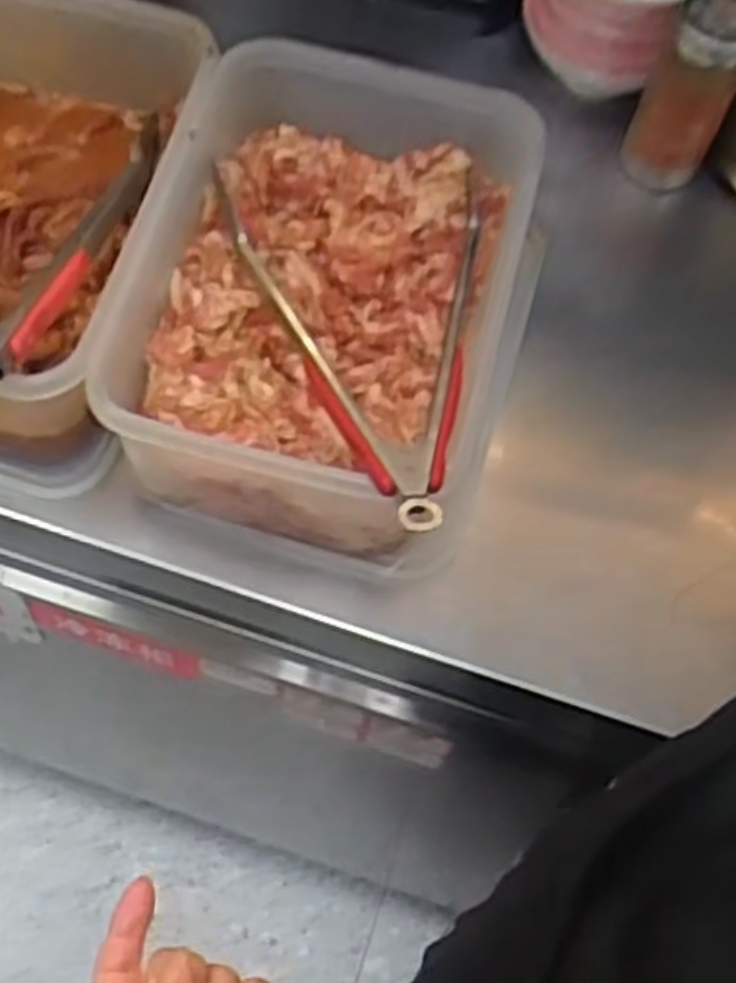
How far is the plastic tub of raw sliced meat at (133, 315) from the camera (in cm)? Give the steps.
Endpoints: (389, 62), (250, 532)
Physical span: about 29.6 cm
Span in the image = sqrt((389 - 250)^2 + (532 - 62)^2) = 490 px
Focal length: about 1070 px
Distance = focal length * physical span / span in the image = 1070 * 29.6 / 490 = 64.6 cm
